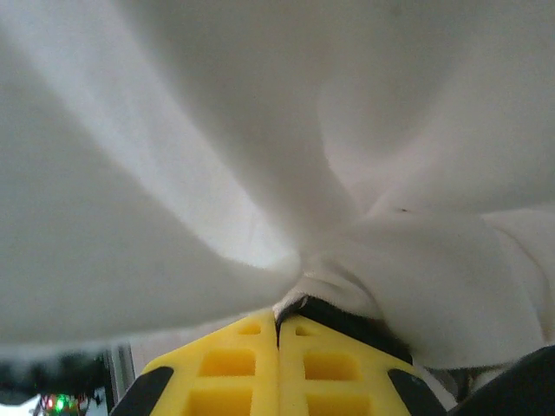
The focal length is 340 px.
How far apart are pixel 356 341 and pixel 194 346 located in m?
0.035

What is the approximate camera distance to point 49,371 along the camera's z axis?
41.0 centimetres

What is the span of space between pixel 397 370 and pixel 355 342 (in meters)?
0.012

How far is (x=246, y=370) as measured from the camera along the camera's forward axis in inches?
2.84

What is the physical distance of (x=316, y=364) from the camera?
0.072 metres

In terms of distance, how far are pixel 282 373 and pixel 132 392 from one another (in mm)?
26

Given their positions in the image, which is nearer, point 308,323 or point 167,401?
point 167,401

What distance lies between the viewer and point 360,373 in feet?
0.212

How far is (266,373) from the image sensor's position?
0.063m

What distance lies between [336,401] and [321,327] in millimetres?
23

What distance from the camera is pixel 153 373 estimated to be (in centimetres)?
6.2

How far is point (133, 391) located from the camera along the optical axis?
5.7 centimetres

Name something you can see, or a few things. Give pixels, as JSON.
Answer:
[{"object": "t-shirt", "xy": [218, 129]}]

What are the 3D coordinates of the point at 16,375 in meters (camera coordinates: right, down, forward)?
(-0.285, 0.184, 0.370)

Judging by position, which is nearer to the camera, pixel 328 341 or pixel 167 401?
pixel 167 401

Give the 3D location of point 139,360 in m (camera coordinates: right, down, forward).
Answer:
(-0.171, 0.190, 0.422)

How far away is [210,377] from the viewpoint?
61 mm
